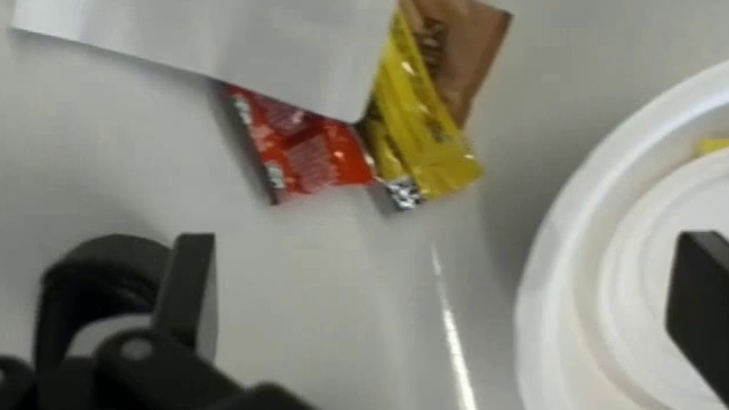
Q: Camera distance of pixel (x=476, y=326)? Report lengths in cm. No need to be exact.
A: Estimated at 29 cm.
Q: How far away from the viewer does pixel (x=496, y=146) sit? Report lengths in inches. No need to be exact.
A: Pixel (x=496, y=146) sits about 11 in away.
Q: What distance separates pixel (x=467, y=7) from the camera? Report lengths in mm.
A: That's 246 mm.
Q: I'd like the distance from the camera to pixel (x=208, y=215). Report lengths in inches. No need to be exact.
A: I'd say 11 in.
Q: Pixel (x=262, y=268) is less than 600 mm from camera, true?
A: Yes.
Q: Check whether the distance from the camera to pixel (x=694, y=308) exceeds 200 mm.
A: No.
